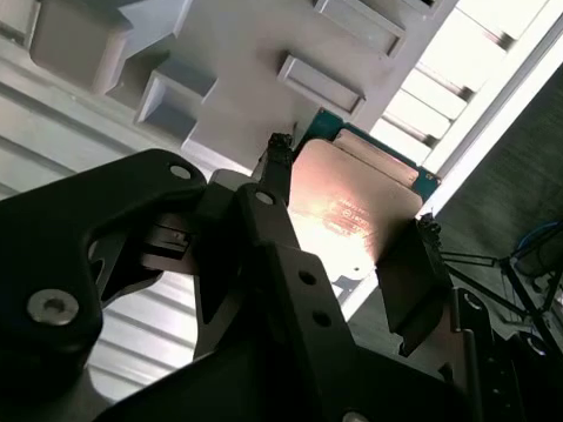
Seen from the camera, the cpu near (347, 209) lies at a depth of 14.7cm.
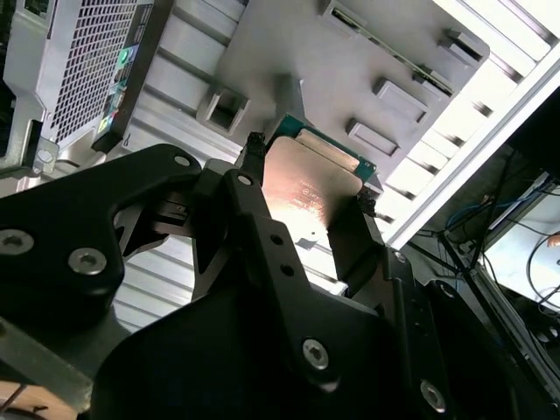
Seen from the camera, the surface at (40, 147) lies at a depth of 22.0cm.
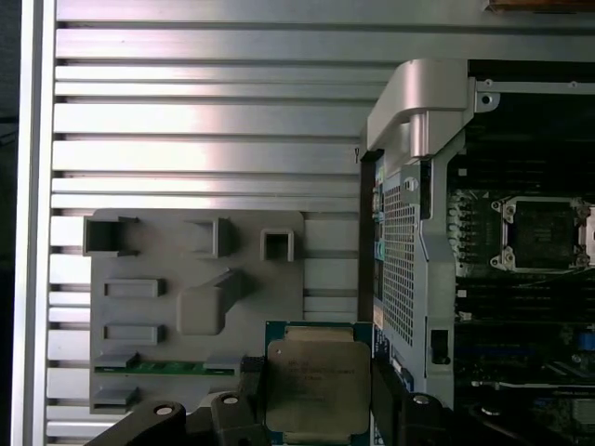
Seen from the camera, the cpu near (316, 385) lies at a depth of 15.1cm.
